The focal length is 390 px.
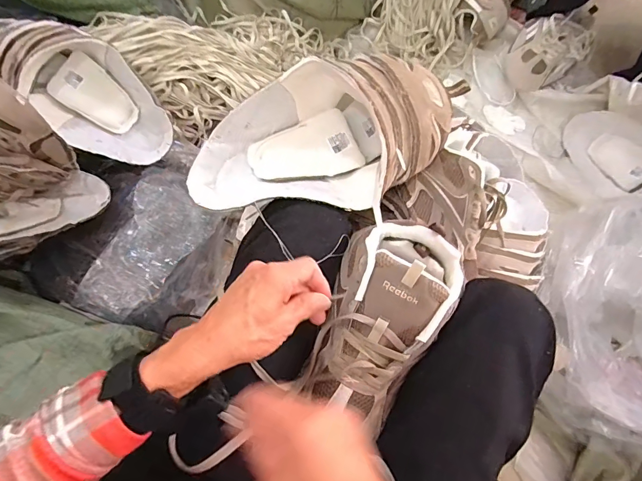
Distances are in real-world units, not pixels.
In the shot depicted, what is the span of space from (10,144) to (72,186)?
126 millimetres

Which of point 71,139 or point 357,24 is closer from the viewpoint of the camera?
point 71,139

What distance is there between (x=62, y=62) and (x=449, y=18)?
31.67 inches

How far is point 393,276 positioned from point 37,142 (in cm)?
49.6

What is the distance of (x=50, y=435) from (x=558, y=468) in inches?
31.21

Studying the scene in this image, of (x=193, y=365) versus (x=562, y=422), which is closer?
(x=193, y=365)

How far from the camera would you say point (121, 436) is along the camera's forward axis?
10.37 inches

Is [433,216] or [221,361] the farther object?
[433,216]

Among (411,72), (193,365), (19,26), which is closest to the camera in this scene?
(193,365)

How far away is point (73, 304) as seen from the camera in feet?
2.018

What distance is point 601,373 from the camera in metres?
0.513

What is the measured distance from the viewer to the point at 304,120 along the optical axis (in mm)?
468

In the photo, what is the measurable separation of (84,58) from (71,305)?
40.5 cm

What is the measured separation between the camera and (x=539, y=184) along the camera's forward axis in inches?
33.81

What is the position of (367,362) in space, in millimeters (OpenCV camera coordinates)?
(43, 113, 357)

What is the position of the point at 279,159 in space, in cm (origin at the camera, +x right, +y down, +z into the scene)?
(-4.9, -9.7, 46.4)

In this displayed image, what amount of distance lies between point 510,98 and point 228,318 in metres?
0.925

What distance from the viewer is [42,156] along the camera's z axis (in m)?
0.547

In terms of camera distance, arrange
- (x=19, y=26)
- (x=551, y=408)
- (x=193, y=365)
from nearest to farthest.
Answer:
(x=193, y=365) → (x=19, y=26) → (x=551, y=408)

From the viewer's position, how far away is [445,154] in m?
0.460

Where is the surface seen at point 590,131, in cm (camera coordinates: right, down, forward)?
(60.9, -24.7, 87.0)

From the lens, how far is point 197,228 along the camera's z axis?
69.3 centimetres

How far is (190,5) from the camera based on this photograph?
0.926 meters
